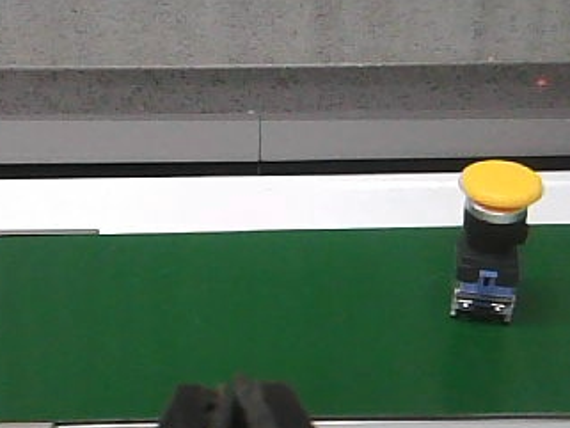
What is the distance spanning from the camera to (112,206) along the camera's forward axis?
2.188 feet

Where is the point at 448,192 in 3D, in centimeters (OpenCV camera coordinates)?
(12.7, -1.6, 68.8)

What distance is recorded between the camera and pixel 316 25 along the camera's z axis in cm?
71.2

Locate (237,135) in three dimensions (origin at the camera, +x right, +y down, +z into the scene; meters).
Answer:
(-0.038, -0.062, 0.690)

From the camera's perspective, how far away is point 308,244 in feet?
1.652

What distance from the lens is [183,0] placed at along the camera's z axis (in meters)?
0.764

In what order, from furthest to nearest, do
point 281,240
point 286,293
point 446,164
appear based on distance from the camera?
point 446,164 > point 281,240 > point 286,293

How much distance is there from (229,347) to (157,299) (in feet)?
0.183

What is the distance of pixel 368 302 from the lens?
0.459m

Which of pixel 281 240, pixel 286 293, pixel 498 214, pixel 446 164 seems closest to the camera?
pixel 498 214

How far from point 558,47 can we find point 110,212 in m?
0.358

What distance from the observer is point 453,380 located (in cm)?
41.1

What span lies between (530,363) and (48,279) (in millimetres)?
254

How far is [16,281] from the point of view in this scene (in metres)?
0.472

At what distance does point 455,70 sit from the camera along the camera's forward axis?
0.656 meters

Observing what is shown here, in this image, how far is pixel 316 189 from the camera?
69.0 cm

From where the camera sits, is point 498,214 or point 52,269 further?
point 52,269

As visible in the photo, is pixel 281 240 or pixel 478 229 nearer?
pixel 478 229

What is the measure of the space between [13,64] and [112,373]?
0.327 meters

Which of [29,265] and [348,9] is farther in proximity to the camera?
[348,9]

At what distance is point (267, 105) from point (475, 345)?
30.2 centimetres

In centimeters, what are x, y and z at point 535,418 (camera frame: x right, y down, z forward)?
(11.1, 9.1, 39.5)

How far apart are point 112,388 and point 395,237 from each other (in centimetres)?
19.2
